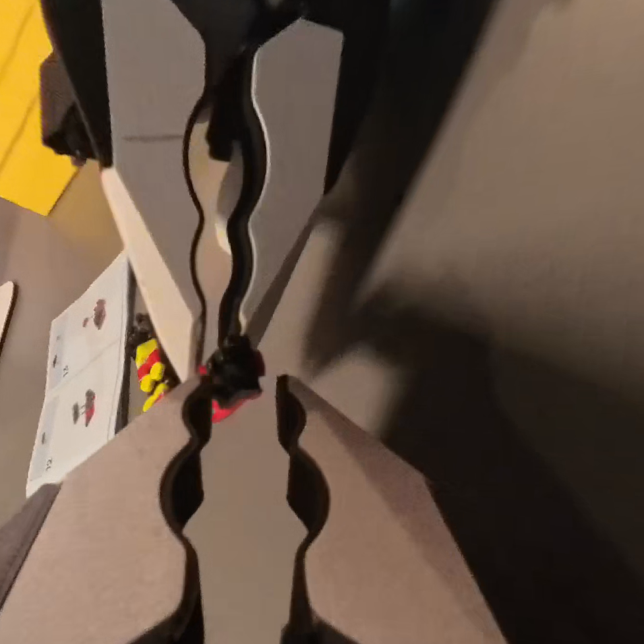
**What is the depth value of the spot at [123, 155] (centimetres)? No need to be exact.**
14 centimetres

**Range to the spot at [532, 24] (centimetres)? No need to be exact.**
19 centimetres

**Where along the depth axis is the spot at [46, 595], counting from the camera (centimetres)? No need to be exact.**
6 centimetres

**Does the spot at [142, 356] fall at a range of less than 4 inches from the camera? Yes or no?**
no

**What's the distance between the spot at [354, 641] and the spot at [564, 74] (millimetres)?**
162 millimetres

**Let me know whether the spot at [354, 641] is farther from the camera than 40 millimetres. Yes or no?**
yes

